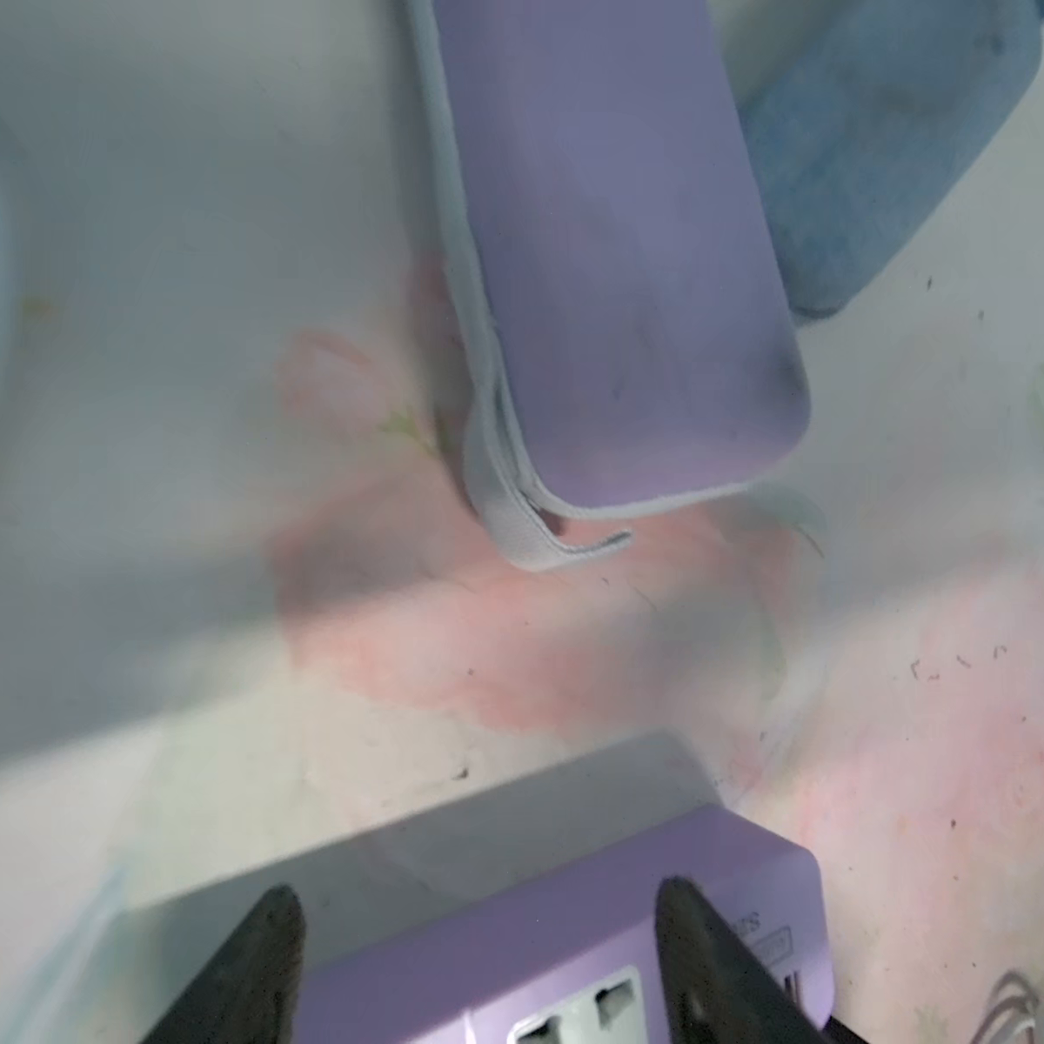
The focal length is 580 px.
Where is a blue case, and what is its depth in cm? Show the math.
Position in the image: (881, 137)
Opposite edges: (802, 48), (949, 192)
Span in the image = √((949 - 802)² + (192 - 48)²) = 206 px
True span ≈ 5.9 cm
Distance from the camera = focal length × true span / span in the image = 580 × 5.9 / 206 = 16.6 cm
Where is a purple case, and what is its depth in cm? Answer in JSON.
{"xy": [610, 272], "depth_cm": 11.6}
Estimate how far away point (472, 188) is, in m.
0.12
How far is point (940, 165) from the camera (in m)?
0.17
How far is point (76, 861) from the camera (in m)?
0.12
